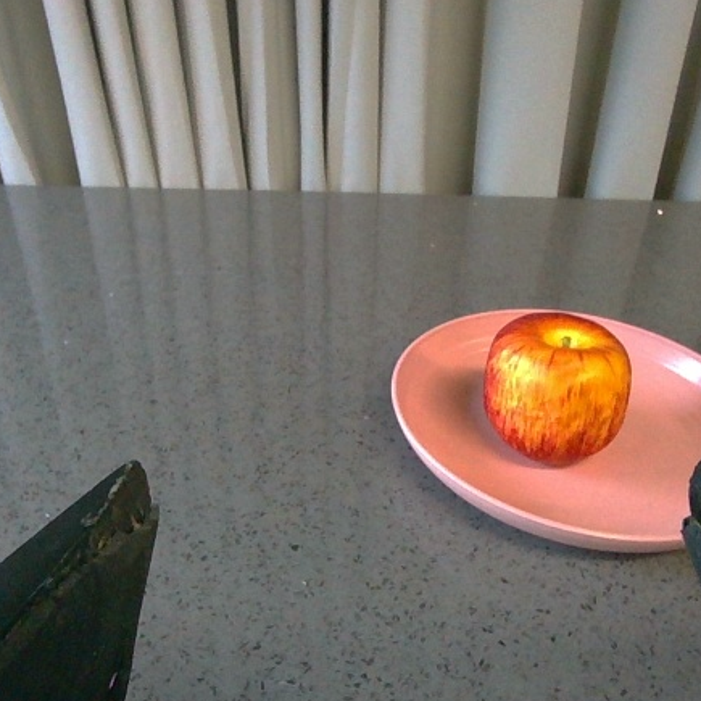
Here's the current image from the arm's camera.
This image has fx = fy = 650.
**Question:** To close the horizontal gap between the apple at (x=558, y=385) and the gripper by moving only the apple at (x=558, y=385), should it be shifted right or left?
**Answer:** left

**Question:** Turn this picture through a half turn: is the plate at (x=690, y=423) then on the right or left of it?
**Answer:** left

